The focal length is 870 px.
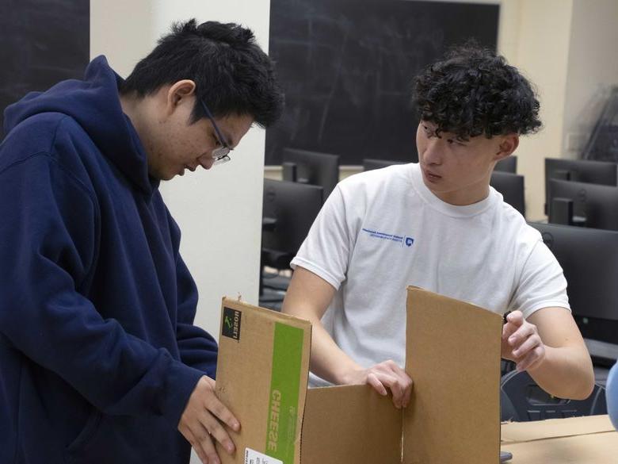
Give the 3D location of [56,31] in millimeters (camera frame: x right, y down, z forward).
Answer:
(-1134, -901, 3914)

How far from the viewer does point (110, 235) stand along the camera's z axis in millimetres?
1276

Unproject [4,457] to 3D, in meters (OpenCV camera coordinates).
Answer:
(-0.44, 0.32, 1.26)

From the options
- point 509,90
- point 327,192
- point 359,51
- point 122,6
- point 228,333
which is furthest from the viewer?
point 359,51

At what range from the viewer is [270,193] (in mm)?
4535

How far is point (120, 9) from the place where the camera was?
2.43 m

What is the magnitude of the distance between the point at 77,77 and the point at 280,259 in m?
1.67

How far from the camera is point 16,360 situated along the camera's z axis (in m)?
1.25

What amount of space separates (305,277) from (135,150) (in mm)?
548

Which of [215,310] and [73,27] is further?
[73,27]

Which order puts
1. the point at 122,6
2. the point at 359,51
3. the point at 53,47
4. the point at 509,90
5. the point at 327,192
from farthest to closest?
the point at 359,51 → the point at 327,192 → the point at 53,47 → the point at 122,6 → the point at 509,90

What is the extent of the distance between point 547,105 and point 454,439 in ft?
20.4

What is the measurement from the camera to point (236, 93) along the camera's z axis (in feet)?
4.42

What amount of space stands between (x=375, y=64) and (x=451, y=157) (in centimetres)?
546

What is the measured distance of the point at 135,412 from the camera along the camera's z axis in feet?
4.18

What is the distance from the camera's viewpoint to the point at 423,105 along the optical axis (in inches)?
68.0

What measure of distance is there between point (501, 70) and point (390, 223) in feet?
1.25

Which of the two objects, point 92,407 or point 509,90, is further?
point 509,90

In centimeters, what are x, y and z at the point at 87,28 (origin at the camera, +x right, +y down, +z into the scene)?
(-103, -94, 404)

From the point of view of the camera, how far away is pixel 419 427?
140 cm

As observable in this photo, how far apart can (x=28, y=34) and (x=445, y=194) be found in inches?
106

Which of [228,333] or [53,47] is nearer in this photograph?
[228,333]

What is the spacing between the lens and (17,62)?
3.68 meters
